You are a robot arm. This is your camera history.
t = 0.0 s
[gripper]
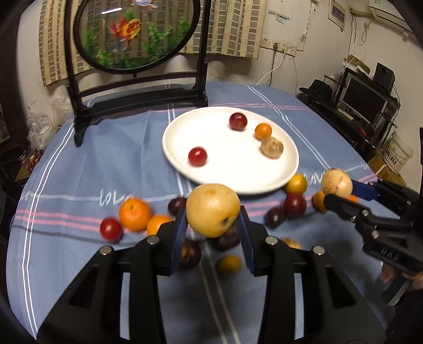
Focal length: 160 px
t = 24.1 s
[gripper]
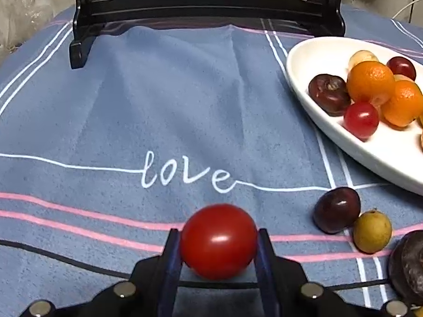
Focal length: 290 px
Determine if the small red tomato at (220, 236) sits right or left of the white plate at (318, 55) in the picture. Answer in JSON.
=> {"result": "left"}
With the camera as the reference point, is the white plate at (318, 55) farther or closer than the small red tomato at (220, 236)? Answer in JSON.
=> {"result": "farther"}
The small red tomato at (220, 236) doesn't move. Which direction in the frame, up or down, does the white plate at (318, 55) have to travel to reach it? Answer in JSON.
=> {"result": "down"}
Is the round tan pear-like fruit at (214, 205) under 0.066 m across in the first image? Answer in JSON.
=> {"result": true}
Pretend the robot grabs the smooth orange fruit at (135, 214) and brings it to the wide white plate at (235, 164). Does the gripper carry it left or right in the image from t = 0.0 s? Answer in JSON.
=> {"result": "right"}
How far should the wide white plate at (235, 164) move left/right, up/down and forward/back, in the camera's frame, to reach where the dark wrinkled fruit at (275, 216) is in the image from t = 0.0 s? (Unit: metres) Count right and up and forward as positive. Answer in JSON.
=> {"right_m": 0.042, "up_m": -0.072, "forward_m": -0.087}
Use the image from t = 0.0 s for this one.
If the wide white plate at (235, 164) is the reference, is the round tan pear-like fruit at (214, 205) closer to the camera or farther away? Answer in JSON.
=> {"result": "closer"}
